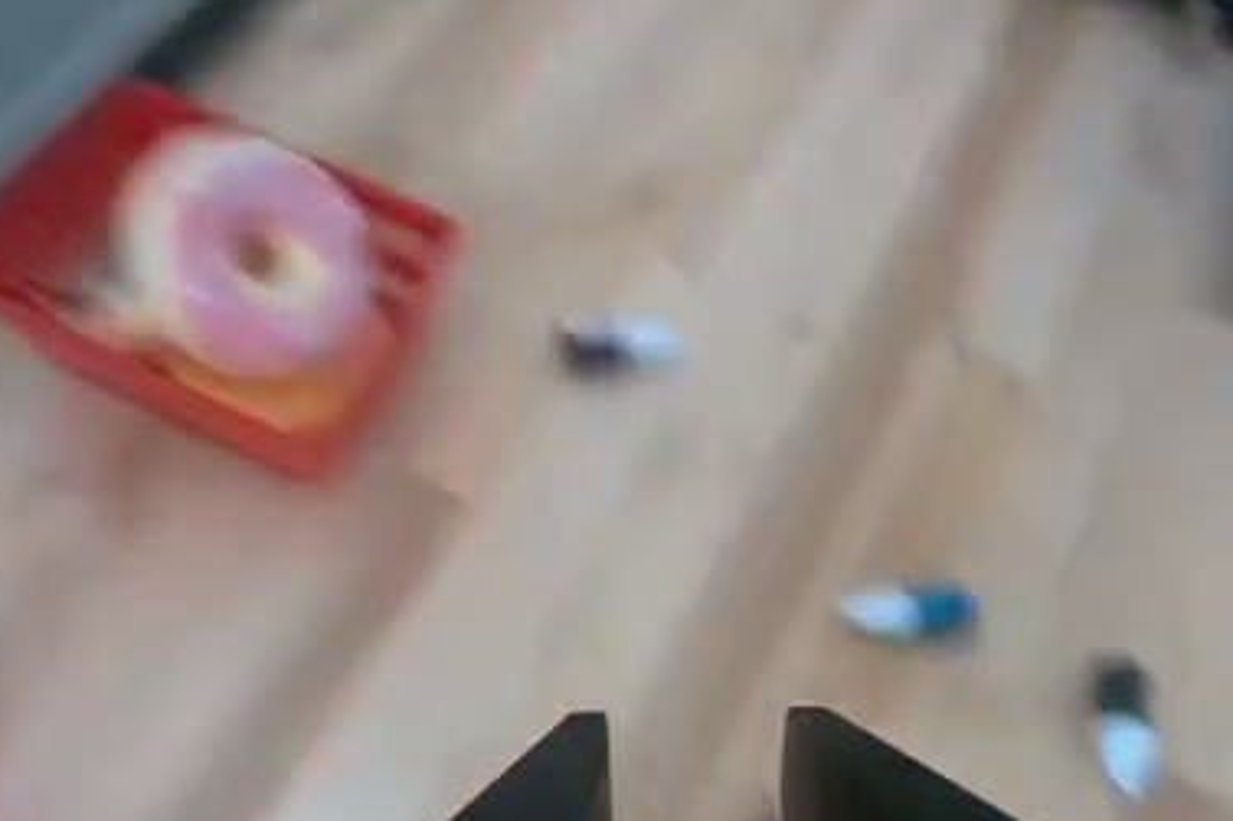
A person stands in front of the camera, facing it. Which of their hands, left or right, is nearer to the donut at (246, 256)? right
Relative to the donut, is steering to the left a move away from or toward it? toward
